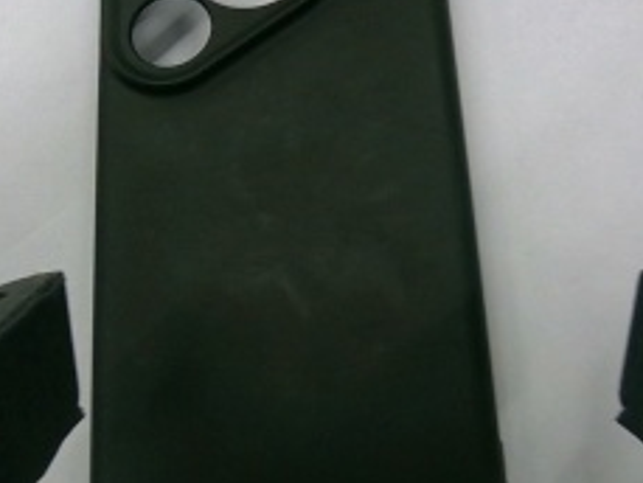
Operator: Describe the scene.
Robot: A dark phone case lies on a plain, pale surface, with camera cutouts near its top left and faint smudges on its back. Dark gripper fingers show at the left and right edges of the photo.
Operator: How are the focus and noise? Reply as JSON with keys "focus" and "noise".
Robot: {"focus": "slightly soft", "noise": "some grain"}
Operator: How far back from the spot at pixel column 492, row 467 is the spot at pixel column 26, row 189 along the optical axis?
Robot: 2.4 centimeters.
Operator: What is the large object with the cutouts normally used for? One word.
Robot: Protection
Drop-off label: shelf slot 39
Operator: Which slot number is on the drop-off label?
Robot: The drop-off label says shelf slot 39.
